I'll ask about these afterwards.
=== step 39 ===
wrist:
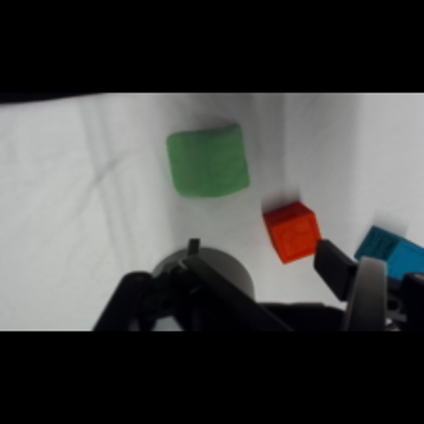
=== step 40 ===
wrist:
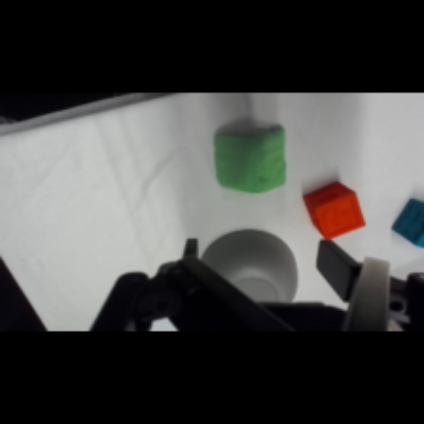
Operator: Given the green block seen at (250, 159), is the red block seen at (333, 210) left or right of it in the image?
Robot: right
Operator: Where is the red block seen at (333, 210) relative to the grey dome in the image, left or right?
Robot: right
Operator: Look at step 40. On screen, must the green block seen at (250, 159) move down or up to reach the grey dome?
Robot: down
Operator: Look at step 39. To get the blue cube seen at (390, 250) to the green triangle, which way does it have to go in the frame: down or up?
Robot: up
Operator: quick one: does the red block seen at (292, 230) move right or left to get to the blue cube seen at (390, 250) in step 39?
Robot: right
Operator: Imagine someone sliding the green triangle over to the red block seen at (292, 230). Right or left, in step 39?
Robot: right
